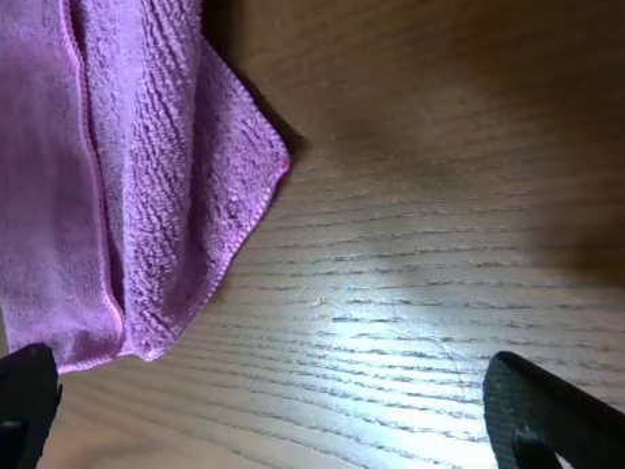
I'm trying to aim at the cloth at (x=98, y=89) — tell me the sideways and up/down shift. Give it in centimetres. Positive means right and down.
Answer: -7.4, -4.5
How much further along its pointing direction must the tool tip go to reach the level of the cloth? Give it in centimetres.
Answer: 12.5
